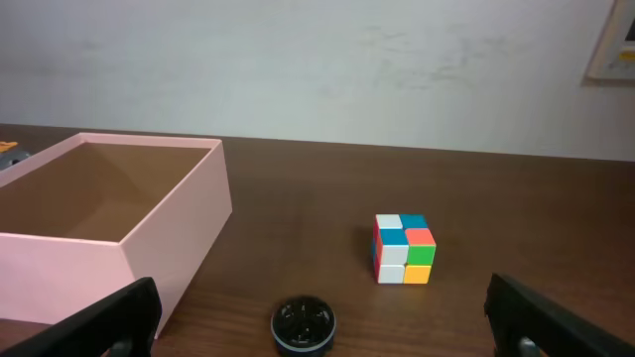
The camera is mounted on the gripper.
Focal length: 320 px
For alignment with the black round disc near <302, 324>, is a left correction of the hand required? Yes
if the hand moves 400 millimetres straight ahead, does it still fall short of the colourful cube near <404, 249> No
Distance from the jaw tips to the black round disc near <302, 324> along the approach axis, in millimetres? 114
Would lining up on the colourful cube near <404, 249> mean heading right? Yes
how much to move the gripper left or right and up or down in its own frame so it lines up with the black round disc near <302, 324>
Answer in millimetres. 11 to the left / 144 down
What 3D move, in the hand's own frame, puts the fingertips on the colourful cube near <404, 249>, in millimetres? 82 to the right / 113 down / 172 forward
